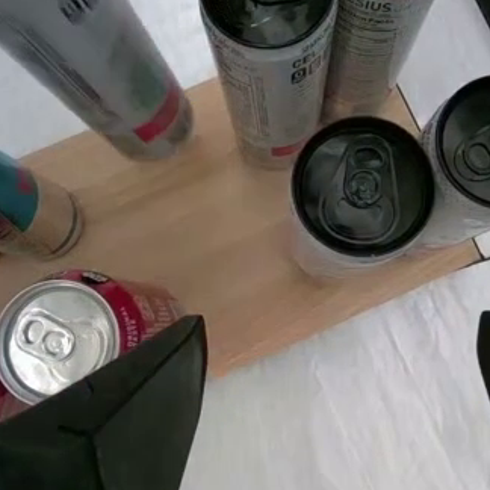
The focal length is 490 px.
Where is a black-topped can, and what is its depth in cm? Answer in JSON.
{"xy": [362, 198], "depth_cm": 18.1}
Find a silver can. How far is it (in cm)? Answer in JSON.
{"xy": [73, 34], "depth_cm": 18.4}
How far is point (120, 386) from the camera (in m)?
0.070
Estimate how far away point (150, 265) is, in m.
0.331
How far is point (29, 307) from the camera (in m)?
0.205
